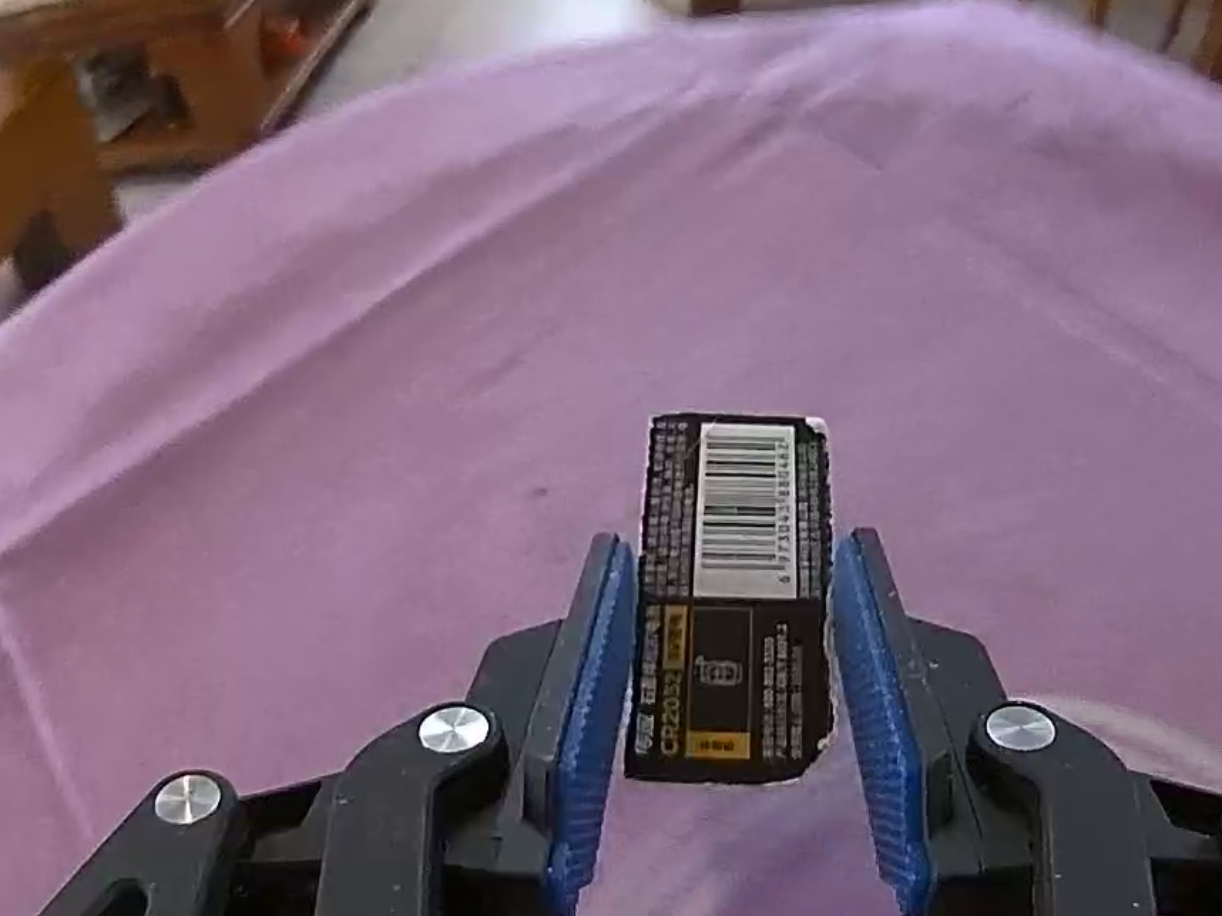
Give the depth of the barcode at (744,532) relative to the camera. 12.4 cm
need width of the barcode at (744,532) 1.4 cm
